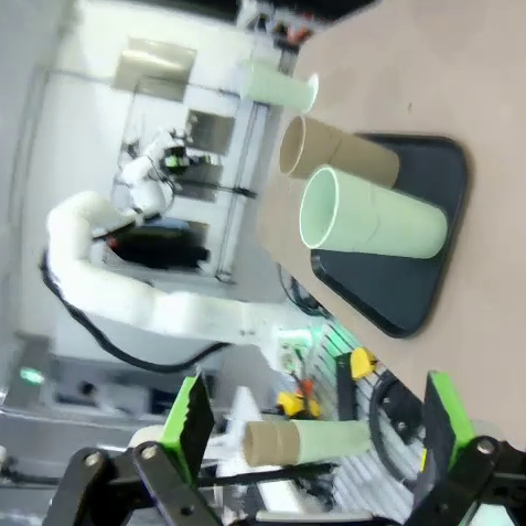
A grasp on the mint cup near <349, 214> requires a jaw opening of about 2.8 inches.
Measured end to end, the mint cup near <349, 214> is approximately 6.7 inches.
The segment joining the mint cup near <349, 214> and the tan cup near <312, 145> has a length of 5.7 inches.
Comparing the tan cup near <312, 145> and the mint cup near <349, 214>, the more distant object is the tan cup.
